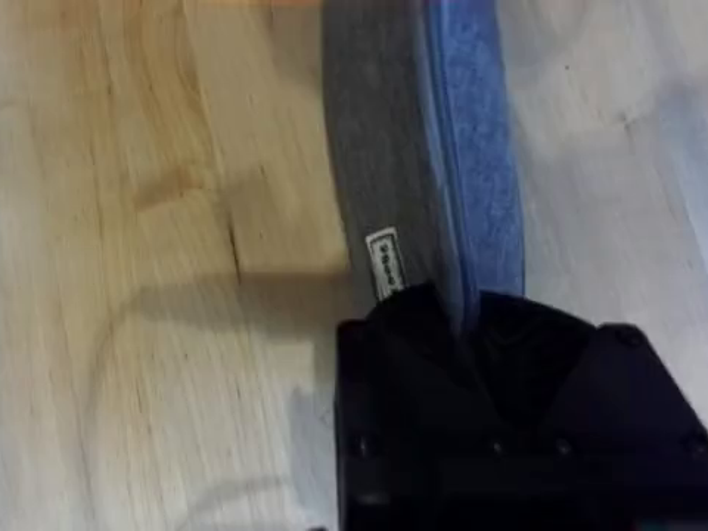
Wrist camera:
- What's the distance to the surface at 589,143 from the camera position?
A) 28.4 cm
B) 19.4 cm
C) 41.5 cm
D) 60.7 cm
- A
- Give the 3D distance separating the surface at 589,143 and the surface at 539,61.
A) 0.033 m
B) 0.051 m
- B
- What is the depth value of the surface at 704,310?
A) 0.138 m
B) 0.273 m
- B
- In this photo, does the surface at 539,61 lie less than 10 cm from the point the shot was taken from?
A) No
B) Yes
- A
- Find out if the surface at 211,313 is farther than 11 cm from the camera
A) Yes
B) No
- A
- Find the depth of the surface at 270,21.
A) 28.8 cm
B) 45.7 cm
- A
